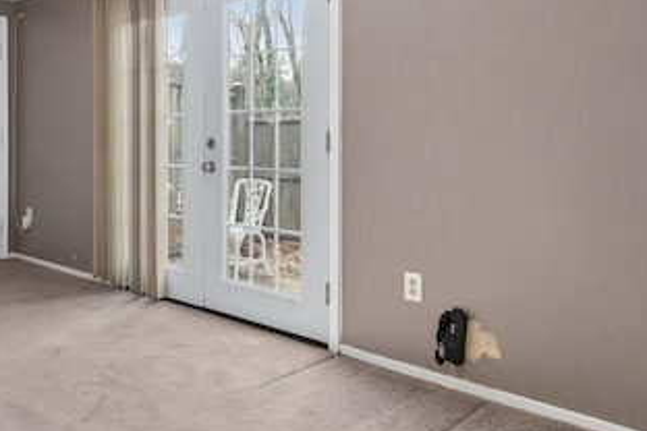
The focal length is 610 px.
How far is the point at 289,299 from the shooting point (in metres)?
3.44

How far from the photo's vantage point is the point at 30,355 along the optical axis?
2.94 m

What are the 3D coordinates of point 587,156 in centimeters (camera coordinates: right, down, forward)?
(95, -24, 253)

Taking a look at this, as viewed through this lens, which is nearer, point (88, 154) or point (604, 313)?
point (604, 313)

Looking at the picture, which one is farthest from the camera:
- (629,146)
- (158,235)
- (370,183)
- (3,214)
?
(3,214)

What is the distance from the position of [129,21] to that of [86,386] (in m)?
2.47

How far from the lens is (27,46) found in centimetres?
488

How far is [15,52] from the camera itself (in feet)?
16.3

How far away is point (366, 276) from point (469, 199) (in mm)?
644

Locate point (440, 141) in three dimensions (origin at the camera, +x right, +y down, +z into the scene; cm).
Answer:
(49, -34, 284)

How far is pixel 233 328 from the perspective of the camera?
11.6 feet

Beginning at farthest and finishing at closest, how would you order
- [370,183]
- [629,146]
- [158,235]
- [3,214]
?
1. [3,214]
2. [158,235]
3. [370,183]
4. [629,146]

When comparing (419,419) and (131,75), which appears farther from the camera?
(131,75)

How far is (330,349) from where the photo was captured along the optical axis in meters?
3.26

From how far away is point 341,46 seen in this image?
3058 millimetres

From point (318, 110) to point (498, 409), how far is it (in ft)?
5.01

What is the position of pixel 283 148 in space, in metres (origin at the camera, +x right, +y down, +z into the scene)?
(-0.23, -0.37, 3.36)

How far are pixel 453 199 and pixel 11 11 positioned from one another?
430 cm

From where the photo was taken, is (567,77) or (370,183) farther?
(370,183)

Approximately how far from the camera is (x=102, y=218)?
4319mm

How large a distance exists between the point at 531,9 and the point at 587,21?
0.21 meters

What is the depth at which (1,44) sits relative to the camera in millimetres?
4867

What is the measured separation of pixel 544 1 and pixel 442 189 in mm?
864
